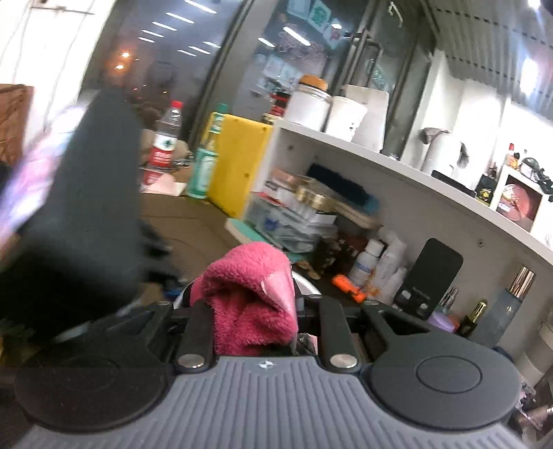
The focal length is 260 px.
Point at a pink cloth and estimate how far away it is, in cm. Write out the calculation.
Location: (248, 287)
Endpoints: (211, 306), (293, 291)
Apparent size = √((293 - 211)² + (306 - 291)²) = 83 px
Actual size ≈ 3.0 cm
Distance = focal length · actual size / apparent size = 260 · 3.0 / 83 = 9.4 cm
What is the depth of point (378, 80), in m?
1.63
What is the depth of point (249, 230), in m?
0.49
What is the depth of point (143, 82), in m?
0.80
